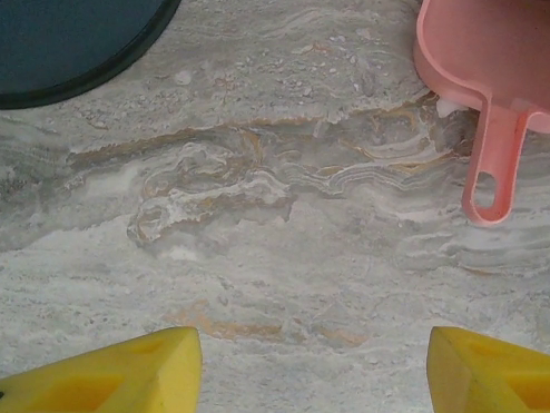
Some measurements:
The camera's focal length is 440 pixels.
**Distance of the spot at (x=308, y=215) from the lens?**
Roughly 28.0 centimeters.

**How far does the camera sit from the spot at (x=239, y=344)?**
Roughly 27.3 centimeters.

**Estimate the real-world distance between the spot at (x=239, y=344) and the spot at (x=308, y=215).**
Roughly 9.0 centimeters.

